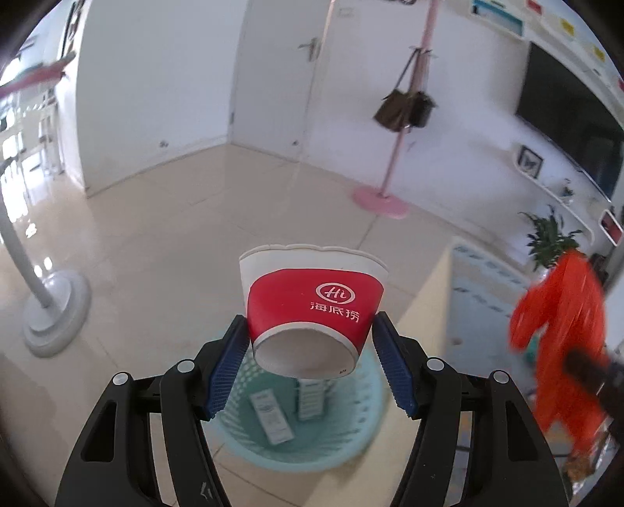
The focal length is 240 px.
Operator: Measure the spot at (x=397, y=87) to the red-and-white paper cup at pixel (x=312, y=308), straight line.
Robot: about 55.0 inches
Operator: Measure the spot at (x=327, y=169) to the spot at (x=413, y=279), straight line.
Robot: about 44.2 inches
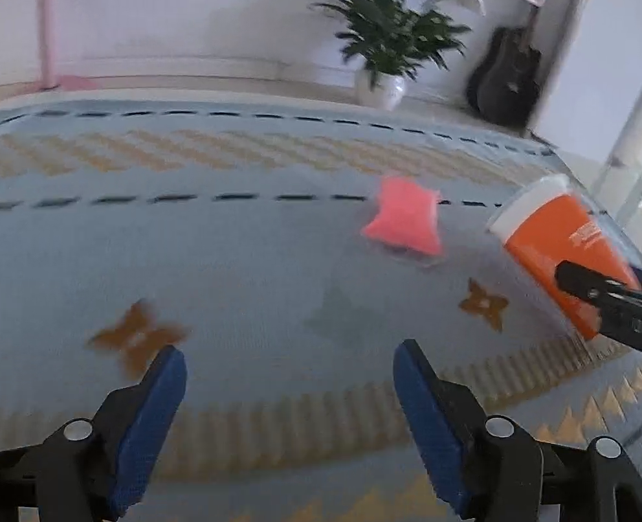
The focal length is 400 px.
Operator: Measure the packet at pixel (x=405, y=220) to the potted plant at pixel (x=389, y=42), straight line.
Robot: about 49.2 inches
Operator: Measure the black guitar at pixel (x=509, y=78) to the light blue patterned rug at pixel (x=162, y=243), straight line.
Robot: about 79.5 inches
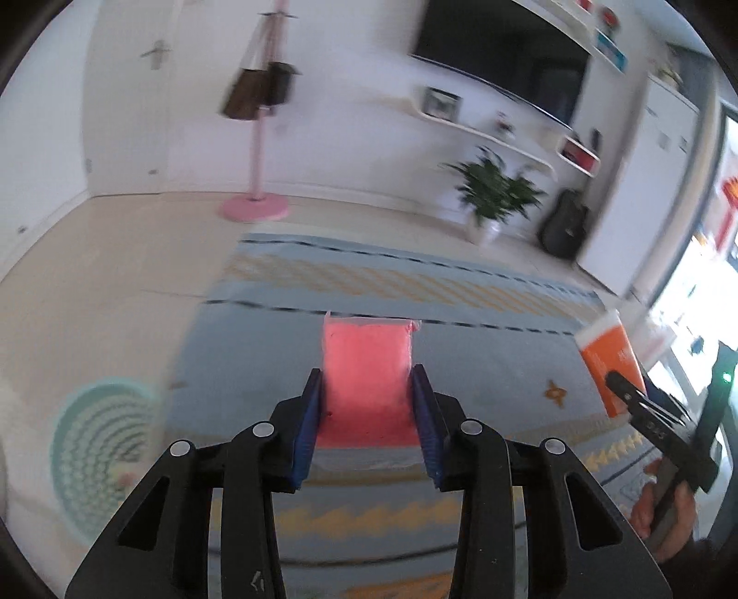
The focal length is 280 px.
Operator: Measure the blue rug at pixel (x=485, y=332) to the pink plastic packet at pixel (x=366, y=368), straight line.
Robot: about 9.8 inches
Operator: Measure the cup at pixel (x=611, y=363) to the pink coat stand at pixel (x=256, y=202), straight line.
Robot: about 57.1 inches
